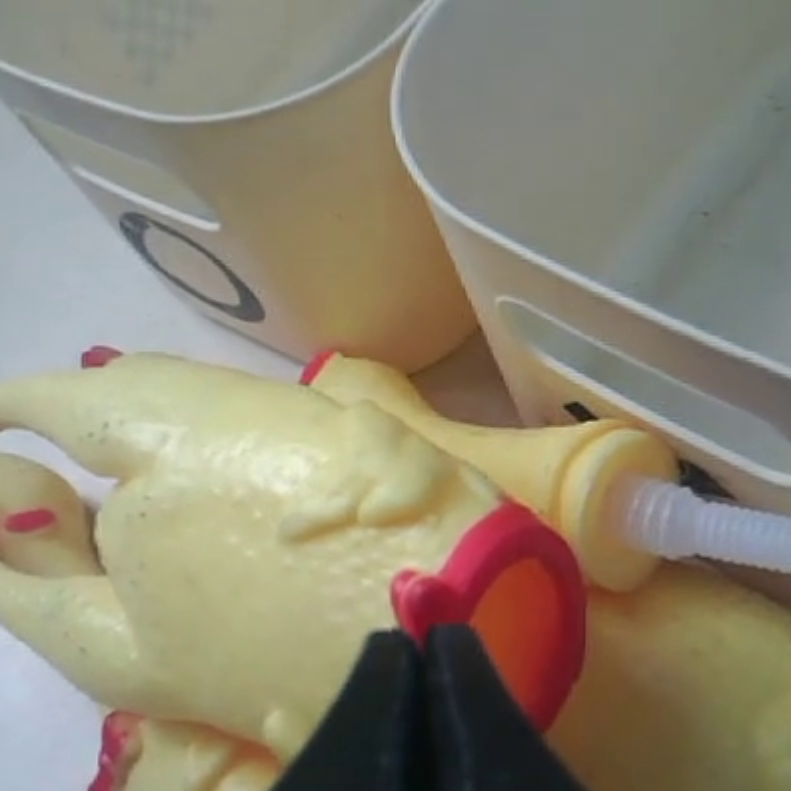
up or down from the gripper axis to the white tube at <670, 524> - down
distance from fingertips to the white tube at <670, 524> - 11.4 centimetres
